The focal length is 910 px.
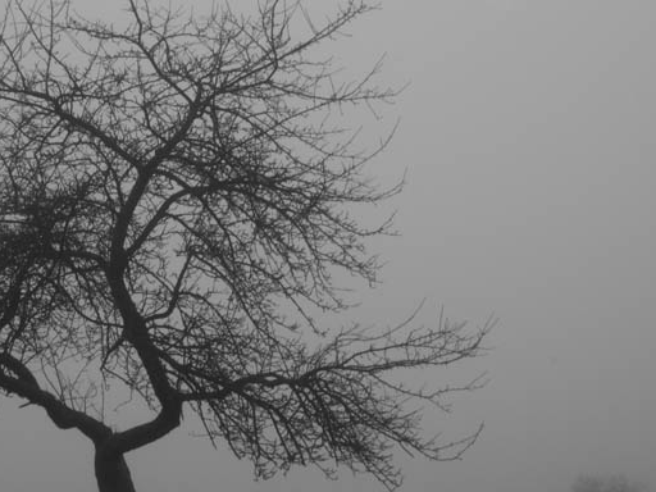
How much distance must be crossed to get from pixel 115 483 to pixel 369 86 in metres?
7.24

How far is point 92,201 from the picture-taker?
12.7 m

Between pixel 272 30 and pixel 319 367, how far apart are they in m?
4.63

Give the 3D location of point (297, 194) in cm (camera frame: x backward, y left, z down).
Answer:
(-1263, 43, -71)

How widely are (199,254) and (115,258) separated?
1214 millimetres

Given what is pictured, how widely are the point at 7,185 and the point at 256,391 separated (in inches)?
182

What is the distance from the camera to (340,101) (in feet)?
41.8

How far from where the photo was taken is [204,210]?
13.2 meters

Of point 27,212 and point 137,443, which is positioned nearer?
point 27,212

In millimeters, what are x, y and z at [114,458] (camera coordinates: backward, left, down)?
(-14151, 3396, 3378)

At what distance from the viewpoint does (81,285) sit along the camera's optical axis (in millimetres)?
13190

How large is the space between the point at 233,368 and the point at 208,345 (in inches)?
20.0

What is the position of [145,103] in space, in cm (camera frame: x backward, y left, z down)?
(-1229, 248, -194)

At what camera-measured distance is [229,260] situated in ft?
43.2

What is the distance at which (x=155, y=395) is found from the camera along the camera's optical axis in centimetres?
1356

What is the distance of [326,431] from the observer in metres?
12.6

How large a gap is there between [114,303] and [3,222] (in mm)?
2070

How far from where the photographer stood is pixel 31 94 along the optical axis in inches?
491

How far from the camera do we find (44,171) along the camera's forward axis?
1248 centimetres
